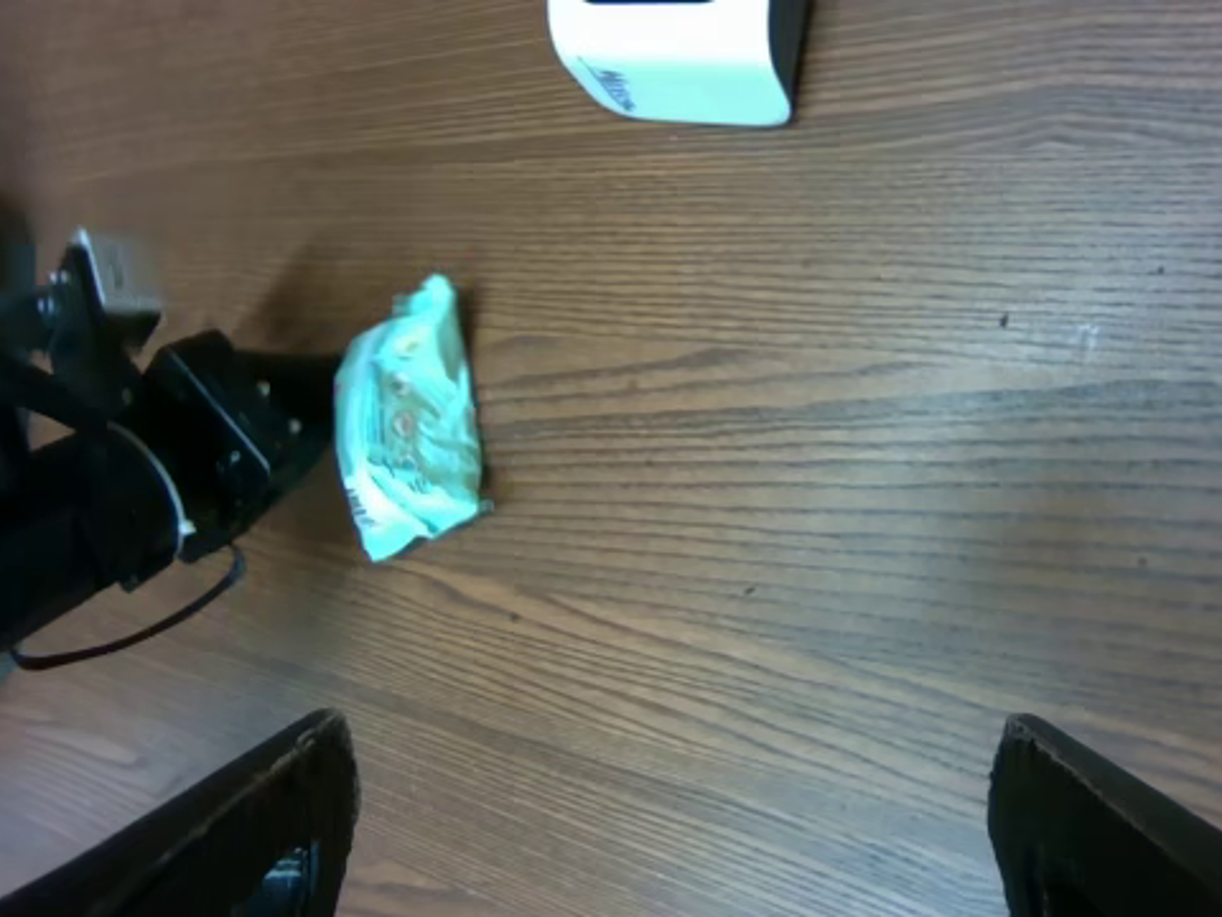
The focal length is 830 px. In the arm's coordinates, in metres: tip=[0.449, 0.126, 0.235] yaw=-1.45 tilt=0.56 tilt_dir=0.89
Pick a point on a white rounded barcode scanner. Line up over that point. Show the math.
White rounded barcode scanner: at (691, 62)
Where the gripper would land: (926, 526)
Offset right in the image ≈ -0.077 m
Offset up in the image ≈ 0.170 m
Image right, in the arm's axes = (cos(yaw), sin(yaw)) = (cos(-1.45), sin(-1.45)) = (0.121, -0.993)
Image up, in the arm's axes = (-sin(yaw), cos(yaw)) = (0.993, 0.121)
Move = offset right × image right + offset up × image up = -0.077 × (0.121, -0.993) + 0.170 × (0.993, 0.121) = (0.159, 0.097) m
Goal = tip + move = (0.449, 0.126) + (0.159, 0.097) = (0.608, 0.223) m
Length of the move = √(0.159² + 0.097²) = 0.186 m
Lined up to begin with (within 0.02 m)? 0.186 ≥ 0.02, so no
